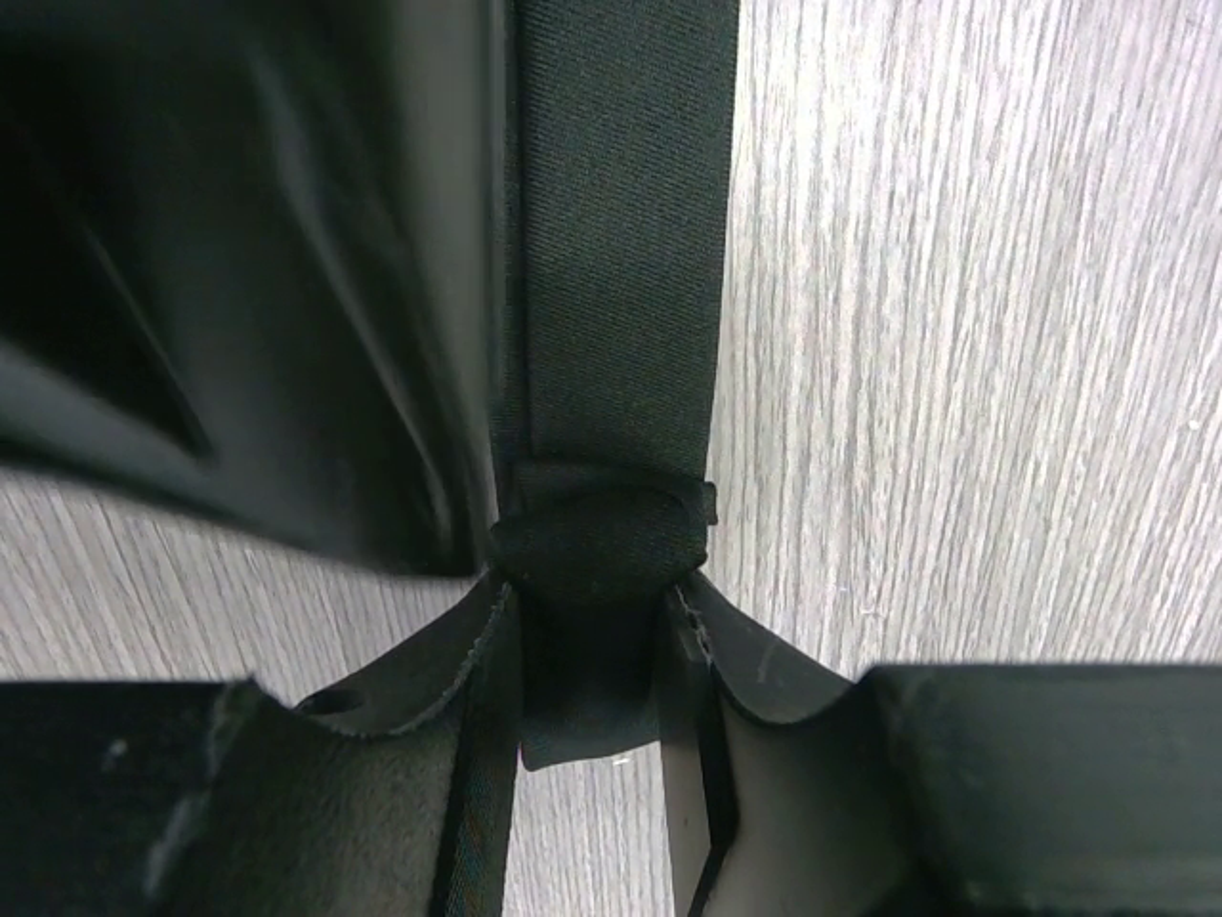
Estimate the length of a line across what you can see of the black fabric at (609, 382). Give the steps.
Actual size ≈ 3.7 cm
Edge pixels: (505, 378), (711, 387)
Size in pixels = √((711 - 505)² + (387 - 378)²) = 206 px
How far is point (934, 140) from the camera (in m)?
0.123
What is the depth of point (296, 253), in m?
0.129
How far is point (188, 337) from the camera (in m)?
0.136
